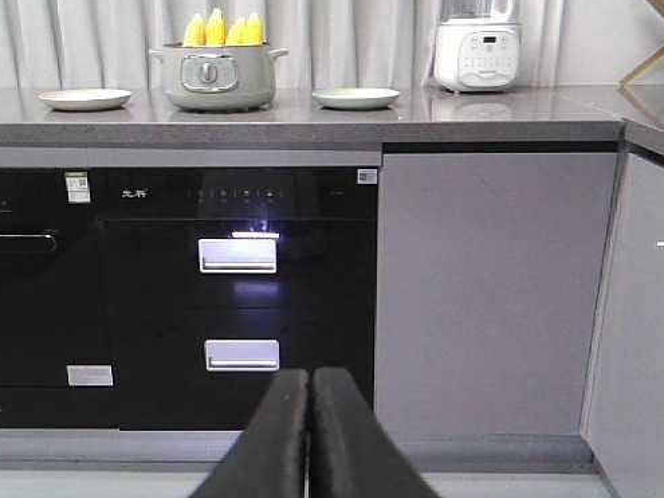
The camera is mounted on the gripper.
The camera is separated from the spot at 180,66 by 1379 mm.
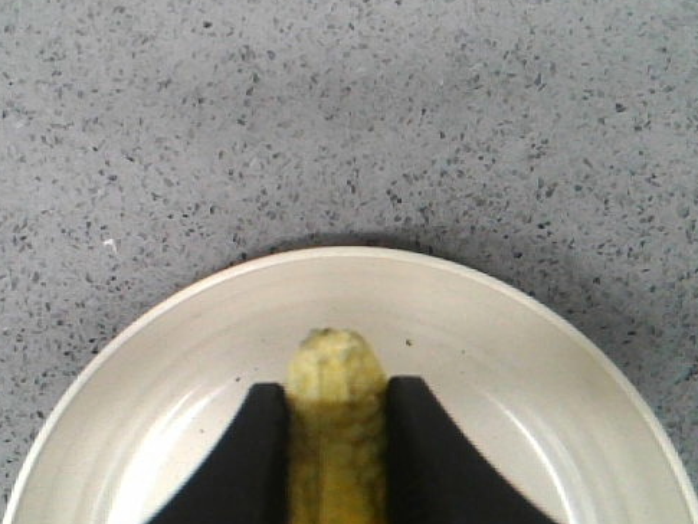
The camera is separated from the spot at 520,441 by 221 mm.
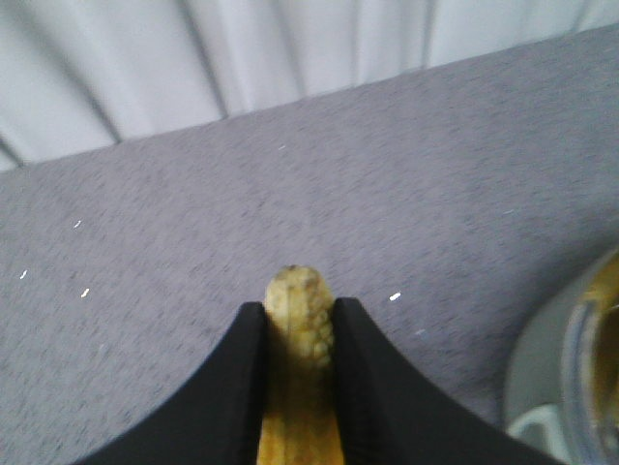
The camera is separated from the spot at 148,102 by 521 mm.
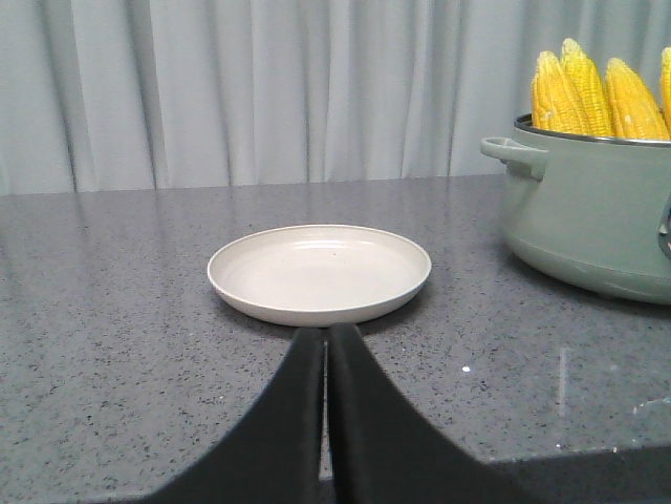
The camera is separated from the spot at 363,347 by 106 mm.
